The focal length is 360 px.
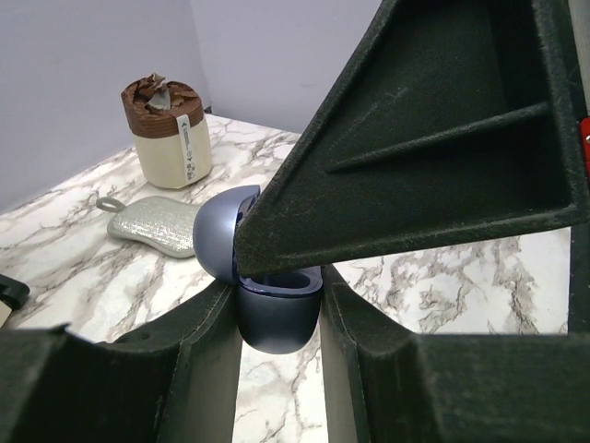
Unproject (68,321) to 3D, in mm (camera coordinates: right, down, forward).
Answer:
(-236, 99, 369)

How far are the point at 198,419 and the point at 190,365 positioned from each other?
16 millimetres

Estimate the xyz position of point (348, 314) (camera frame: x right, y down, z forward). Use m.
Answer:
(0.013, 0.022, 0.090)

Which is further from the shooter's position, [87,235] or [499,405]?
[87,235]

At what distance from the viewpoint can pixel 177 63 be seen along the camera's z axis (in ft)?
2.372

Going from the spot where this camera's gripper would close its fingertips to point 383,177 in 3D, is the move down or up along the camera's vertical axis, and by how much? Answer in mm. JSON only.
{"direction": "up", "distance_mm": 30}

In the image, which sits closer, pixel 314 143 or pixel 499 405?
pixel 499 405

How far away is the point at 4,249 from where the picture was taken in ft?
1.515

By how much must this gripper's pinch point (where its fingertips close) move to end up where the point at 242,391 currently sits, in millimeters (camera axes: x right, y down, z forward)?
(-40, 122, 155)

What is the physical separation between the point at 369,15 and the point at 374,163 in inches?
22.24

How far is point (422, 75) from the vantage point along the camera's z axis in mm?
82

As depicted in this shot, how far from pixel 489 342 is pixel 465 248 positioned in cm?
43.3

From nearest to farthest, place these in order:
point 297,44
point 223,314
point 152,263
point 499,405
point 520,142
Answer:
point 499,405 → point 520,142 → point 223,314 → point 152,263 → point 297,44

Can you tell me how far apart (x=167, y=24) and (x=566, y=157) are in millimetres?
767

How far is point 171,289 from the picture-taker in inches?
15.64

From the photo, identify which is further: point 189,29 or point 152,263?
point 189,29

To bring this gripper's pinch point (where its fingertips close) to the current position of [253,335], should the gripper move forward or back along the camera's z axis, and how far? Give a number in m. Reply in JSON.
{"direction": "back", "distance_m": 0.040}

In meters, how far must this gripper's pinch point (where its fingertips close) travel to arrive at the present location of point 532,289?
0.343

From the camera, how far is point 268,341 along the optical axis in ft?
0.356

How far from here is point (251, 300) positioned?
0.347 feet

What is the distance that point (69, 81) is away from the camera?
1.841 ft

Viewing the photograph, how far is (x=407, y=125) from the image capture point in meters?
0.084

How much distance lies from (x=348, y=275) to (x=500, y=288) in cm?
15.9

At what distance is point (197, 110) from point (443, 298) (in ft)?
1.327

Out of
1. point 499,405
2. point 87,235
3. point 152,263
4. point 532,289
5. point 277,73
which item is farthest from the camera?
point 277,73

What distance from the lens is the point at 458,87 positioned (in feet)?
0.265

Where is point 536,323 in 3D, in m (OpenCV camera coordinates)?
(0.230, 0.094, 0.344)
